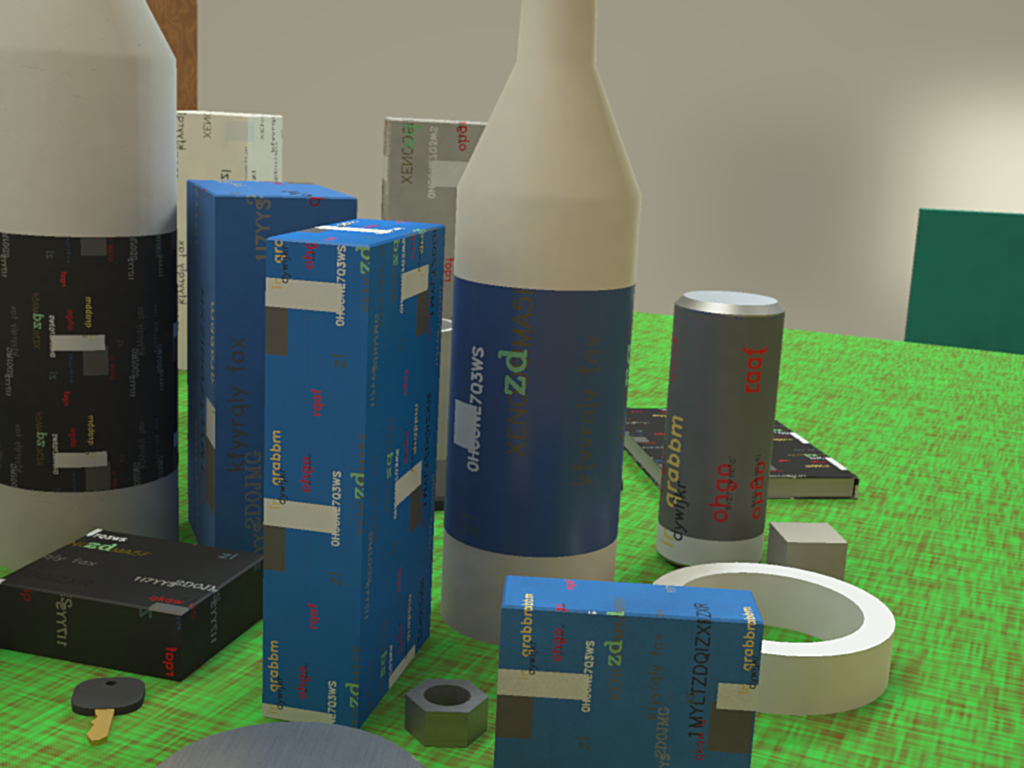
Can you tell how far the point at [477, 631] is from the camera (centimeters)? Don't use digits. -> fifty-four centimetres
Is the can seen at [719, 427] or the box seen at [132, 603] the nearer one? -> the box
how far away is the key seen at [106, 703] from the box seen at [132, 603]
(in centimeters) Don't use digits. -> four centimetres
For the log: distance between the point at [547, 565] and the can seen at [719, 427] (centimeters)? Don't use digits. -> thirteen centimetres
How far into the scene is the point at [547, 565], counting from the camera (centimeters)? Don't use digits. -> fifty-two centimetres
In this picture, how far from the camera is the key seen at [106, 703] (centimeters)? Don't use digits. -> forty-six centimetres
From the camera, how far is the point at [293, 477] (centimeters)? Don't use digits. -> forty-four centimetres
